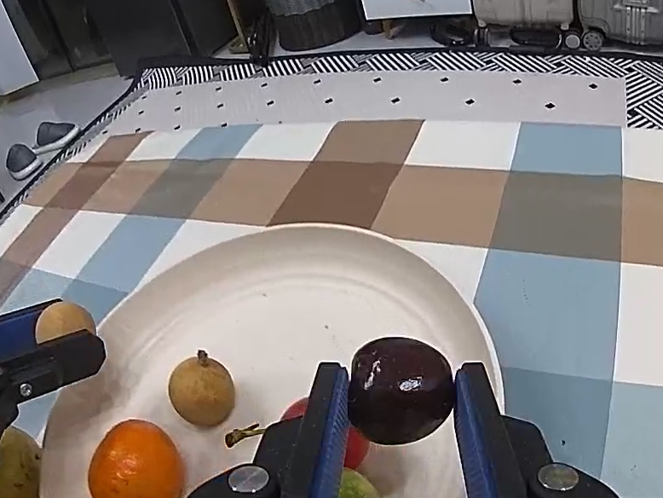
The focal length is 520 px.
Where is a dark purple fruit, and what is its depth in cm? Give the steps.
Location: (402, 390)
Edge pixels: (401, 337), (401, 444)
Apparent size = 444 - 337 = 107 px
Real size: about 2.6 cm
Depth = focal length * real size / apparent size = 520 * 2.6 / 107 = 12.6 cm
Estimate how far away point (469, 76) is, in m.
1.331
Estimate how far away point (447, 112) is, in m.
1.216
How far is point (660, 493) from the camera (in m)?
0.155
